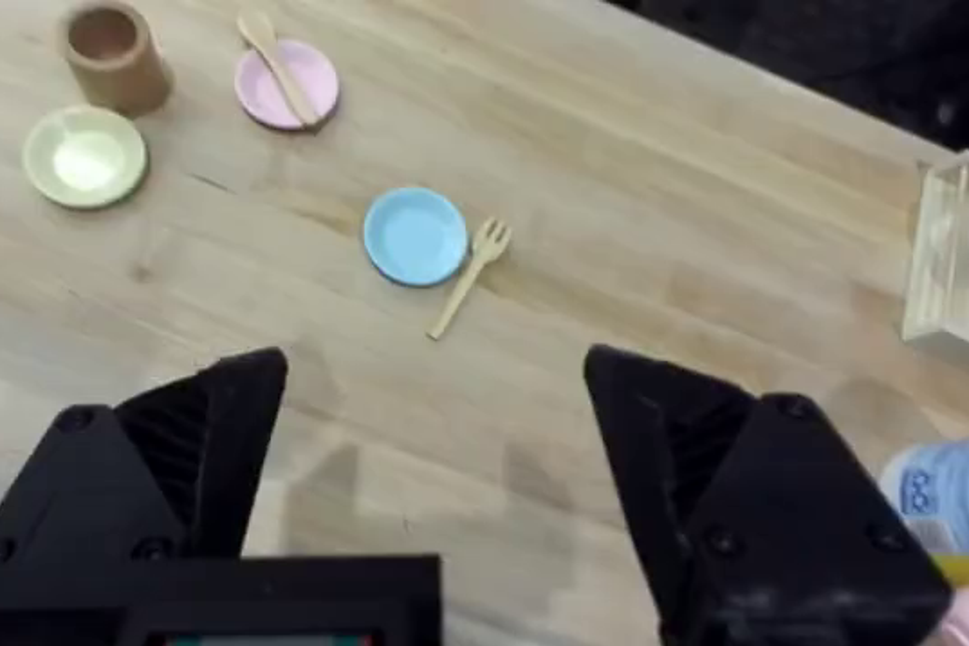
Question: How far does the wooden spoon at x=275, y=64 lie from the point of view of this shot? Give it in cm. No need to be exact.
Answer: 52 cm

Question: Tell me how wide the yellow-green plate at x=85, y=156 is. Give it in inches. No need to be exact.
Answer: 3 in

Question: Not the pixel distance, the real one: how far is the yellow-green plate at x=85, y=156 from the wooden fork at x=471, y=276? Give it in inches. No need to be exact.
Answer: 12 in

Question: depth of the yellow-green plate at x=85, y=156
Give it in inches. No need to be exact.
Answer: 19 in

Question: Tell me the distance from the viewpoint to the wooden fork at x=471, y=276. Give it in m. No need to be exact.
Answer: 0.50 m

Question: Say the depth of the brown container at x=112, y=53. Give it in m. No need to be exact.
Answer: 0.47 m

